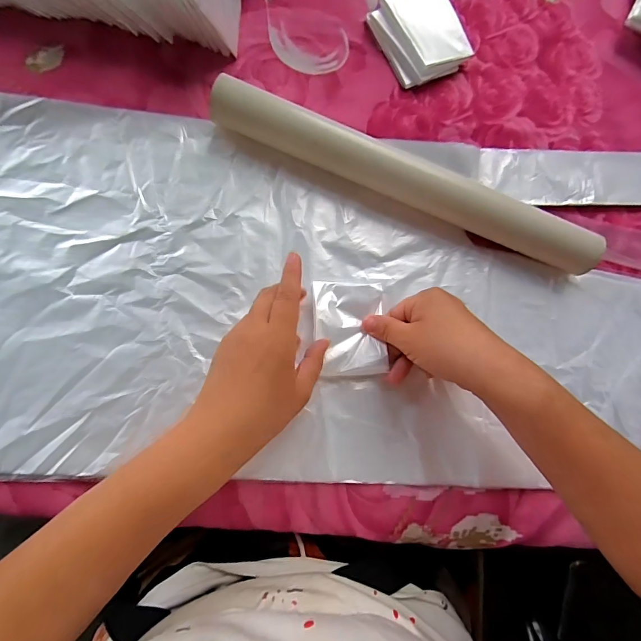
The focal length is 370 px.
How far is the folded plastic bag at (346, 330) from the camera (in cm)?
31.9
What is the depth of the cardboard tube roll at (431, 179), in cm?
32.4
